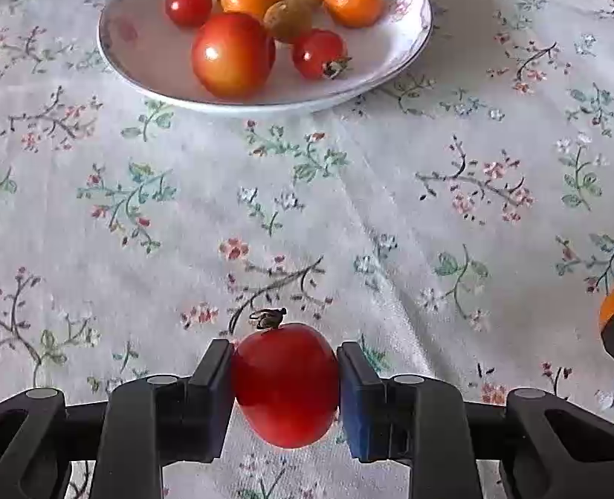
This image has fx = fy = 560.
front-most of point (342, 291), the red tomato located at (288, 384)	The red tomato located at (288, 384)
point (291, 357) distance from viewpoint	0.142 m
farther item, point (580, 231) vs point (291, 453)	Point (580, 231)
point (78, 382) observed depth	0.198 m
d(the red tomato located at (288, 384), point (78, 382))	0.103 m
distance camera to point (133, 355)	0.207 m
